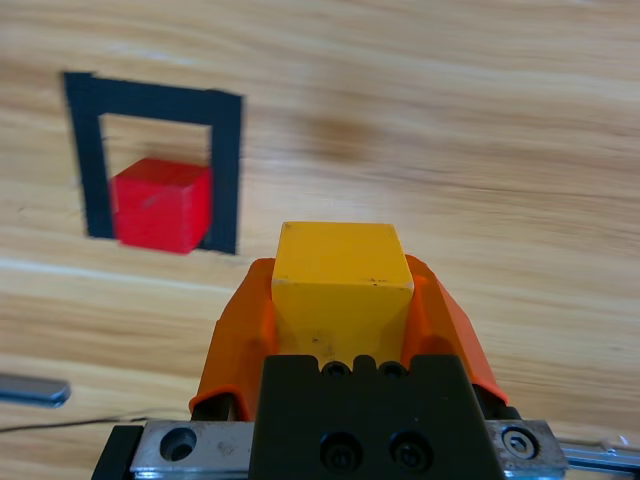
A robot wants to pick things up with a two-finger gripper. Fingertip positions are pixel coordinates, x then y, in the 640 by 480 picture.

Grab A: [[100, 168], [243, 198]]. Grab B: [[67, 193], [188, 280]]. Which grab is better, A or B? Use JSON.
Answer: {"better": "A", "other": "slips"}

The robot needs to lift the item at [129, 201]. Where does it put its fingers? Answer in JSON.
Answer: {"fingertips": [[154, 125], [188, 260]]}

